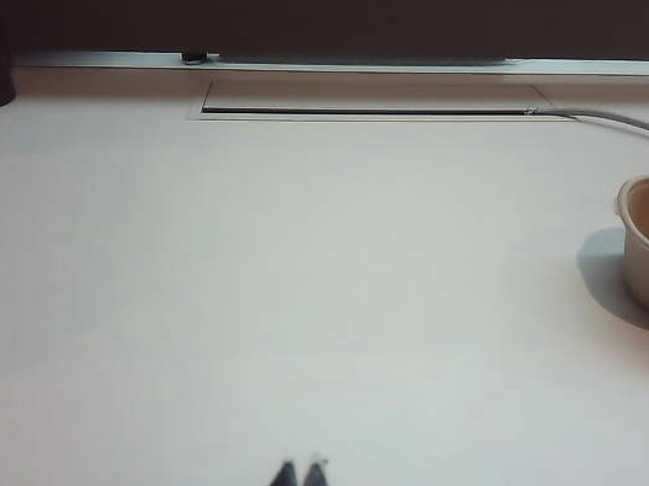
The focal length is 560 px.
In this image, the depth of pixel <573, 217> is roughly 41cm.
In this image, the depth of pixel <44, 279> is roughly 35cm.
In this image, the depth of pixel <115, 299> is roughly 33cm.
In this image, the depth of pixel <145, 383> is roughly 28cm.
